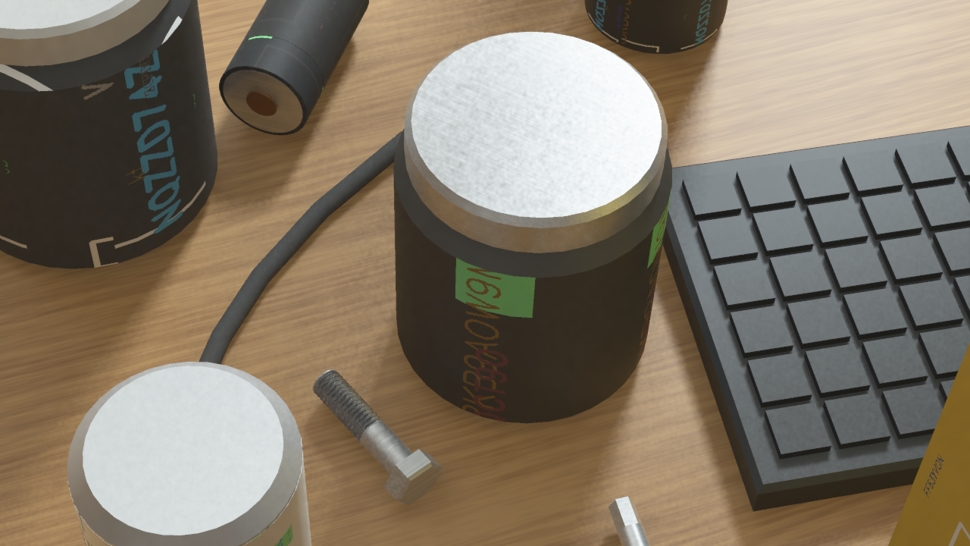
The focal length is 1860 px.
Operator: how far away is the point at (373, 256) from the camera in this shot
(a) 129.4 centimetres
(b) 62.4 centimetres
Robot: b
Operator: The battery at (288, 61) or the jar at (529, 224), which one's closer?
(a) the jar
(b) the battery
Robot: a
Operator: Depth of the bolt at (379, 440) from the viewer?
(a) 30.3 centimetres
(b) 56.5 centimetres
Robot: b
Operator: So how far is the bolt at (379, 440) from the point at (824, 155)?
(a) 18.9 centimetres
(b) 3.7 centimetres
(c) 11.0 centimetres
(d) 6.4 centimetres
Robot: a
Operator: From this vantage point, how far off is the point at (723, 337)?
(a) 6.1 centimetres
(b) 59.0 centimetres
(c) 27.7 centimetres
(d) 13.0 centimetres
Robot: b
